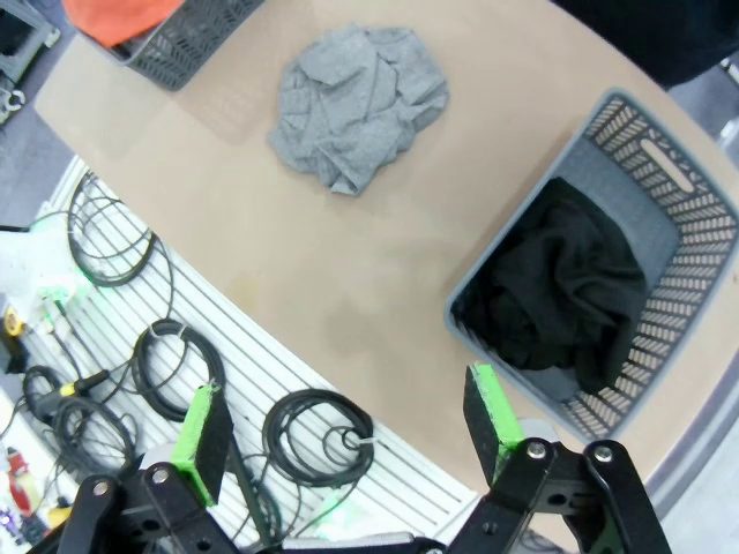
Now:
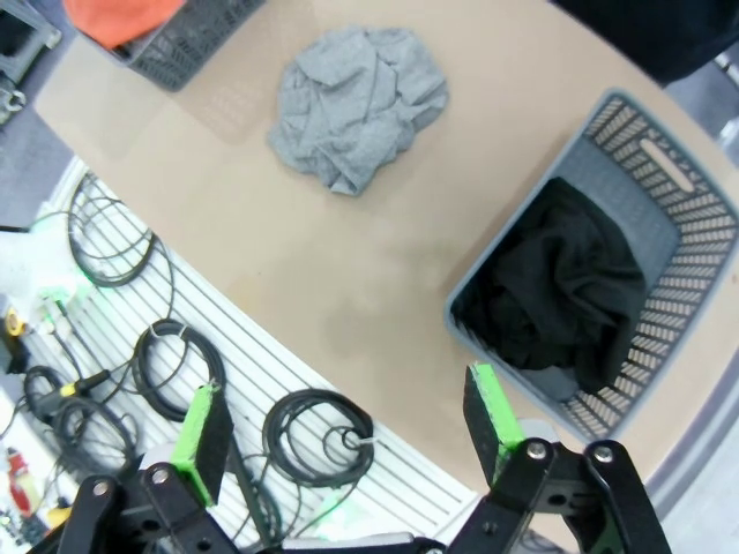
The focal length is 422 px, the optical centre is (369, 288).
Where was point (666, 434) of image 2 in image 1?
[666, 434]
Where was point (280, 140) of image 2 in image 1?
[280, 139]
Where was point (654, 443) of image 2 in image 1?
[654, 443]
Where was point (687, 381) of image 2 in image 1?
[687, 381]
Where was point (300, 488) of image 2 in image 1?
[300, 488]
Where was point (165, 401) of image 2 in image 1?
[165, 401]
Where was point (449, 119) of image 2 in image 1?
[449, 119]
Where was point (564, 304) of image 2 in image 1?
[564, 304]
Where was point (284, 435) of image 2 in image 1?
[284, 435]
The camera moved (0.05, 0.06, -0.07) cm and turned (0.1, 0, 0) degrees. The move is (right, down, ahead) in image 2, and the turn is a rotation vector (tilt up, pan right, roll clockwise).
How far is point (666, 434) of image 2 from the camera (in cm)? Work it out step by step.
In image 1: (666, 434)
Lens distortion: too large to triangulate
Depth ≈ 44.9 cm
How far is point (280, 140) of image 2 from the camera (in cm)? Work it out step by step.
In image 1: (280, 139)
Lens distortion: too large to triangulate
Depth ≈ 48.5 cm
